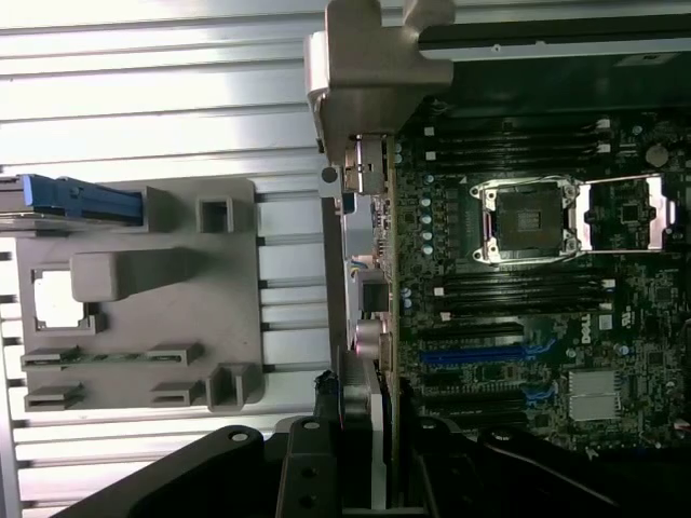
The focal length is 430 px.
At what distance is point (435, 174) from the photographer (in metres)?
0.37

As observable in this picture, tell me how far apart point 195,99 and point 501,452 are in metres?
0.39

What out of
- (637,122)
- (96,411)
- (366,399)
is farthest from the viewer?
(96,411)

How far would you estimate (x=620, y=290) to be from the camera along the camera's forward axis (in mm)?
376

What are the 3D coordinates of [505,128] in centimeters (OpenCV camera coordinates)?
(13.9, -11.7, 36.5)

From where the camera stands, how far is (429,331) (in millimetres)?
377

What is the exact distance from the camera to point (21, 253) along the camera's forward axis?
1.255 ft

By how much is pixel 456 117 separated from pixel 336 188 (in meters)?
0.18

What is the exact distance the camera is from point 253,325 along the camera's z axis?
1.281 feet

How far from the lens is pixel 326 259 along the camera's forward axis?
376 millimetres

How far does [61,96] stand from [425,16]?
1.369ft

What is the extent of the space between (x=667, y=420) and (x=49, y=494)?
586 millimetres

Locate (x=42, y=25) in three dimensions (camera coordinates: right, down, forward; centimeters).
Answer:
(-27.3, -21.6, 38.1)

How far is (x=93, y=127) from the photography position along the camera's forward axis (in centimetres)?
38.5

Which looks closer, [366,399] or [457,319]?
[366,399]

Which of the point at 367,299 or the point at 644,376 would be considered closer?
the point at 367,299

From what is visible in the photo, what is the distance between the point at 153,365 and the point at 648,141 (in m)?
0.47

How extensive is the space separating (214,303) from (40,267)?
0.511 ft

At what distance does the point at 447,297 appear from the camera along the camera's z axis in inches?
14.67

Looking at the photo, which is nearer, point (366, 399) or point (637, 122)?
point (366, 399)

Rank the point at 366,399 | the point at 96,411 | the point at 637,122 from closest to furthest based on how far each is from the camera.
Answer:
the point at 366,399
the point at 637,122
the point at 96,411

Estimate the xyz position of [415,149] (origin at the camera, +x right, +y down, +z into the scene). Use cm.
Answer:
(6.1, -9.9, 36.5)

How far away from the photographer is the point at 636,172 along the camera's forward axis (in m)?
0.37
